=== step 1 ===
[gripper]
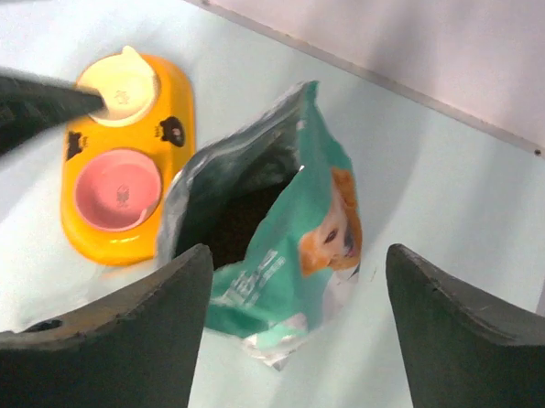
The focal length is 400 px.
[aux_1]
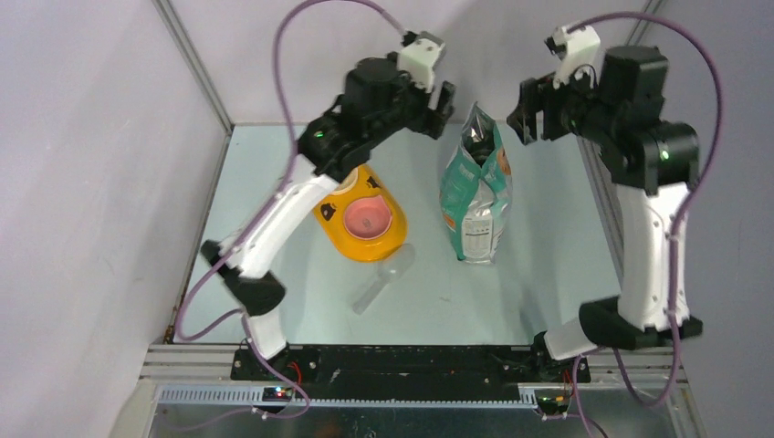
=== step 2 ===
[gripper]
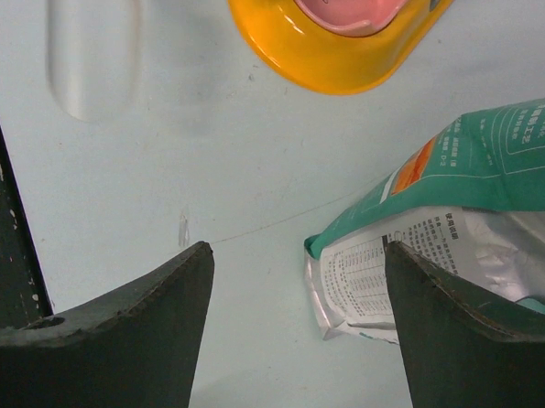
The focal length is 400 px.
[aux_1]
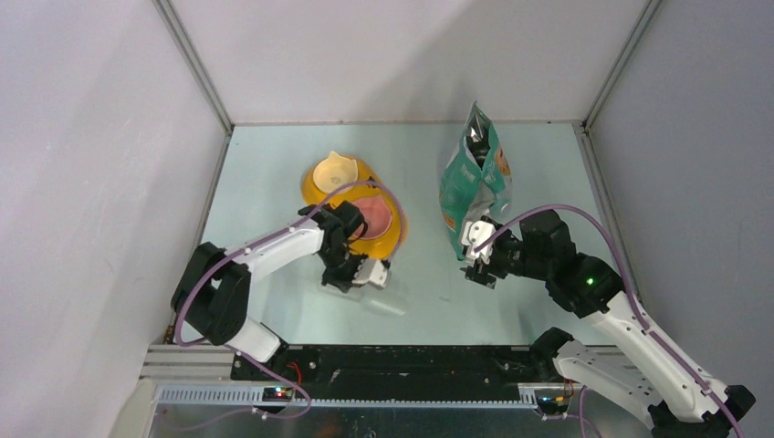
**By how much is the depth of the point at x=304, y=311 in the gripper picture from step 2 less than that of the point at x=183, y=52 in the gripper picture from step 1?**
360 mm

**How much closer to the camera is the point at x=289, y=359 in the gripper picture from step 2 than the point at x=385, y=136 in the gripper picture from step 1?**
306 mm

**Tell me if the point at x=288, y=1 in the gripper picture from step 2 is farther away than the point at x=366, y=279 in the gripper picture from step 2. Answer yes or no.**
Yes

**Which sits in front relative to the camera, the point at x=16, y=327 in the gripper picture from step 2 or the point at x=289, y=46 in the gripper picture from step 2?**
The point at x=16, y=327 in the gripper picture from step 2

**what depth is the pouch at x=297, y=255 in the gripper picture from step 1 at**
About 291 mm

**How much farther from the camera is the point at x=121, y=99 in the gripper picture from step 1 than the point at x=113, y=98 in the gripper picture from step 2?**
323 mm

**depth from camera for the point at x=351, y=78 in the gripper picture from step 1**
About 706 mm

